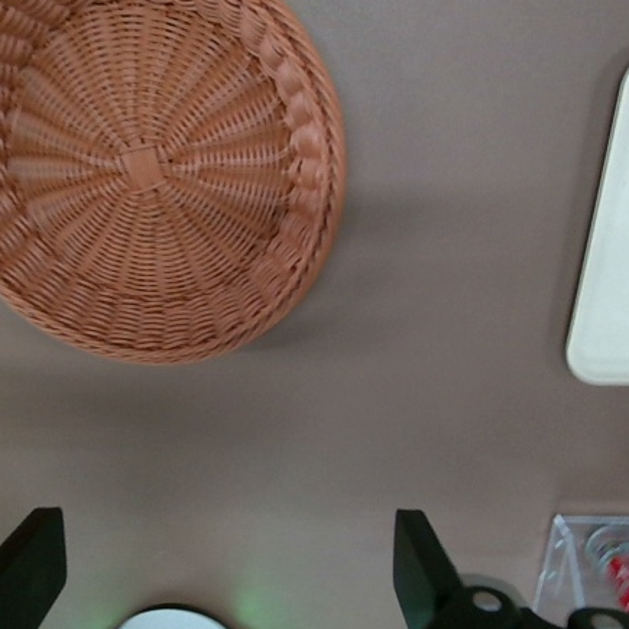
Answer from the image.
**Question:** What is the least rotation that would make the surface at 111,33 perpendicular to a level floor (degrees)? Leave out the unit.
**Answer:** 89

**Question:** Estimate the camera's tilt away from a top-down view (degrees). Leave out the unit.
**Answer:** 22

